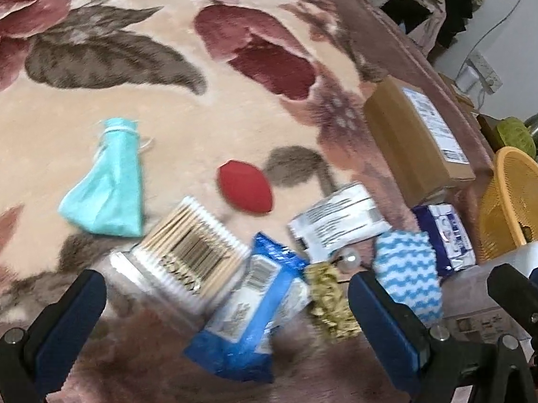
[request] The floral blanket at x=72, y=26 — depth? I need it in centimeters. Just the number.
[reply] 36.9
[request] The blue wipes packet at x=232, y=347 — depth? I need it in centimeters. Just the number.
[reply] 18.4
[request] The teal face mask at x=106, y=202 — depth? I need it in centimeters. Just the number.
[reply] 19.9
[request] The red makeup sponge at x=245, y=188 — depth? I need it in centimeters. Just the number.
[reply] 25.6
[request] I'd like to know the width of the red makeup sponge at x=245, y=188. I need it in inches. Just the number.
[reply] 2.0
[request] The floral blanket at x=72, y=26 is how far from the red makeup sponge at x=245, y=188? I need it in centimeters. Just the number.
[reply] 39.8
